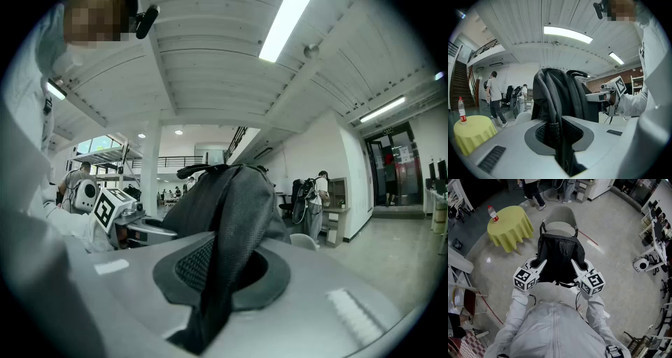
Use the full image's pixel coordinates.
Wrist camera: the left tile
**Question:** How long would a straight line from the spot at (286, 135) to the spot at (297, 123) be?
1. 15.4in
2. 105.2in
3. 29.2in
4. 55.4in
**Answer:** 3

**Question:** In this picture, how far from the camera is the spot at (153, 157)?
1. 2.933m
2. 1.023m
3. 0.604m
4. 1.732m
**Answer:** 4

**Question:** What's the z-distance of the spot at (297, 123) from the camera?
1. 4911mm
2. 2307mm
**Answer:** 2

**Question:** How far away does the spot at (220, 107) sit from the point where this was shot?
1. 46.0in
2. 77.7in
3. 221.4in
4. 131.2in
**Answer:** 2

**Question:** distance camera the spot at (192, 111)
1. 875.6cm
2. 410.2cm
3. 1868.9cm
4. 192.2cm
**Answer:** 4

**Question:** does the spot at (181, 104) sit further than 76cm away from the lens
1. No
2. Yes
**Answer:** 2

